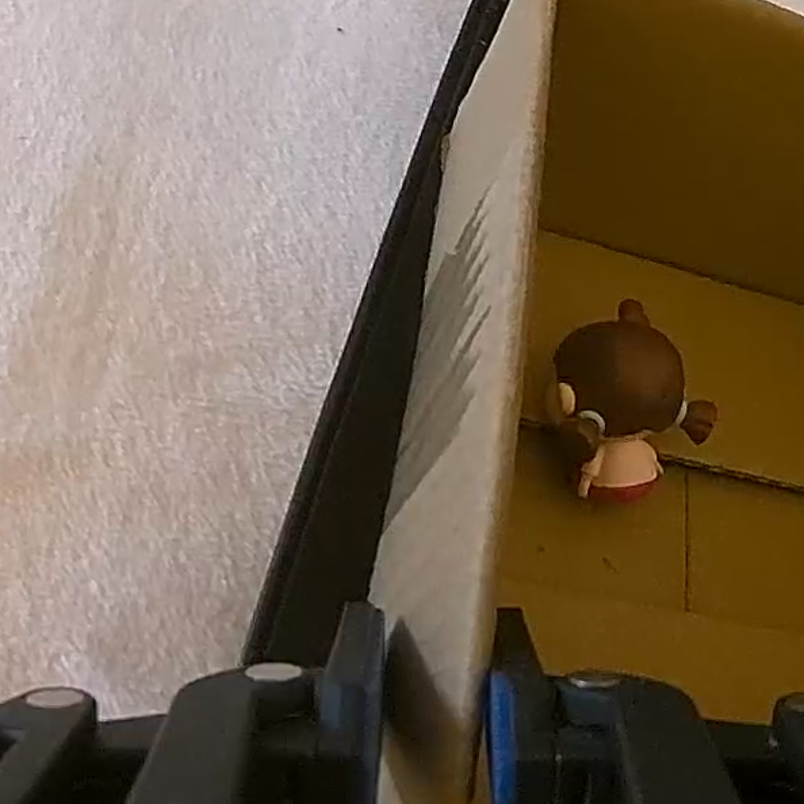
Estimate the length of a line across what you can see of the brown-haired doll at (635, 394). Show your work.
True span ≈ 3.5 cm
Endpoints: (560, 445), (682, 364)
Span in the image = √((682 − 560)² + (445 − 364)²) = 146 px
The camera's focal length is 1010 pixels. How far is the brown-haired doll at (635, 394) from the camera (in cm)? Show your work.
Depth = focal length × true span ÷ span in the image = 1010 × 3.5 ÷ 146 = 24.2 cm
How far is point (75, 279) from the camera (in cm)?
25.0
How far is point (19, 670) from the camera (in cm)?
19.6
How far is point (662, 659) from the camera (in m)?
0.218
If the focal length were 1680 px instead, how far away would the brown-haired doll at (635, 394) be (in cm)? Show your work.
Depth = focal length × true span ÷ span in the image = 1680 × 3.5 ÷ 146 = 40.3 cm
